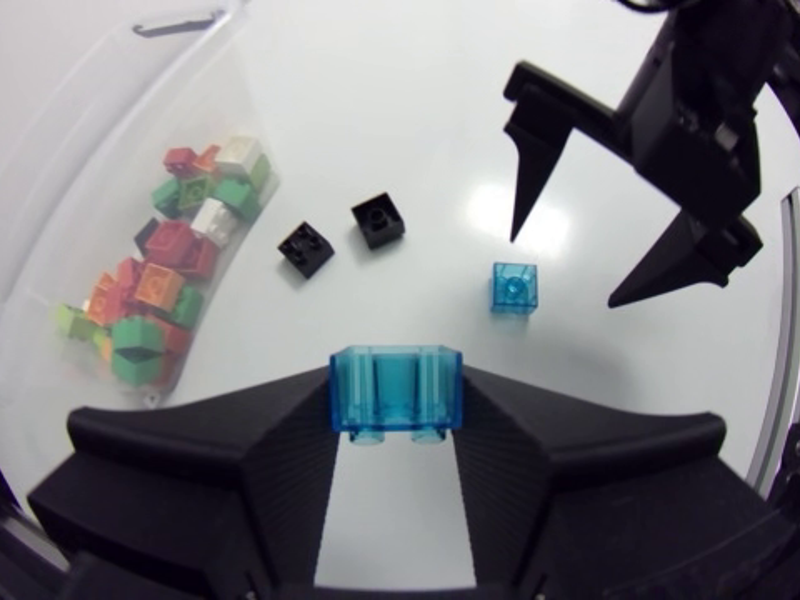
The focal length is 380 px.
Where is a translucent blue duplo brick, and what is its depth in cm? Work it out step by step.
Pixel: (397, 384)
Opposite edges: (395, 345), (395, 432)
Span in pixels = 432 - 345 = 87 px
Real span ≈ 2.2 cm
Distance = focal length * real span / span in pixels = 380 * 2.2 / 87 = 9.6 cm
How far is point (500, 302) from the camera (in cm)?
25.1
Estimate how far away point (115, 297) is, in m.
0.185
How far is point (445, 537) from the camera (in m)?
0.212
